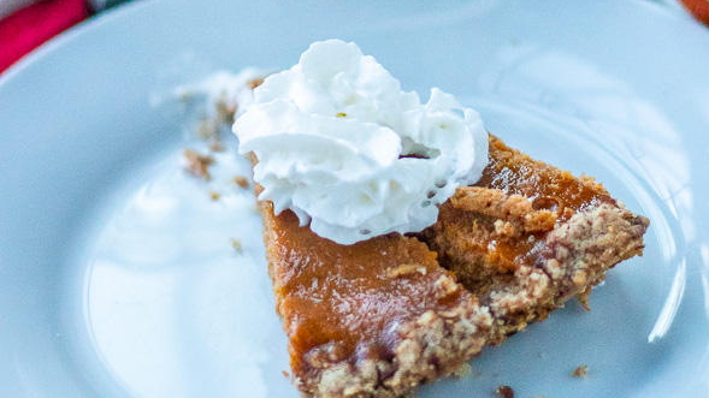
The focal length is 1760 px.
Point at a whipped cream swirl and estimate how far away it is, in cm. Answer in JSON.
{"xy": [356, 144], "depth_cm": 42.0}
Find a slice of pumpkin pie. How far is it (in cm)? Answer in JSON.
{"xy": [407, 227], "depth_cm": 41.8}
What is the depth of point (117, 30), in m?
0.491
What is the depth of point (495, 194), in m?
0.425
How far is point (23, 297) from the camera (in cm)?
42.6
